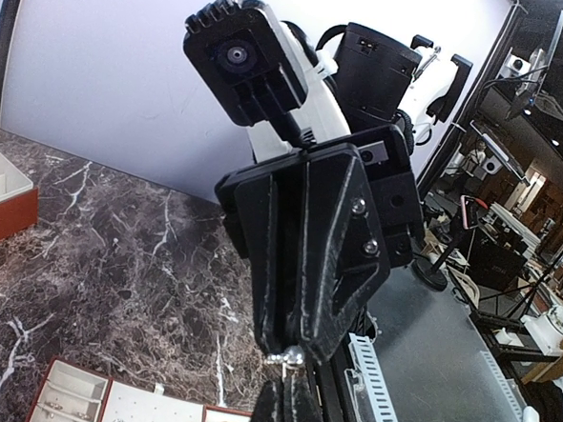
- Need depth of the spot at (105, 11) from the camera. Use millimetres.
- 490 millimeters
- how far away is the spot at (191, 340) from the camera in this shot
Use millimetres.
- 349 millimeters
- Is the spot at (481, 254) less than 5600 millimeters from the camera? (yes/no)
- Yes
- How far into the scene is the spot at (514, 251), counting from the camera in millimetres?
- 2974 millimeters
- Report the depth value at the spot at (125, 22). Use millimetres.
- 507 millimeters
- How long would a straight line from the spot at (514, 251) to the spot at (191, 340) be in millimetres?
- 3769 millimeters
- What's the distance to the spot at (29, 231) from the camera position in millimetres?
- 350 millimeters
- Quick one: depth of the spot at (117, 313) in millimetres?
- 330 millimeters
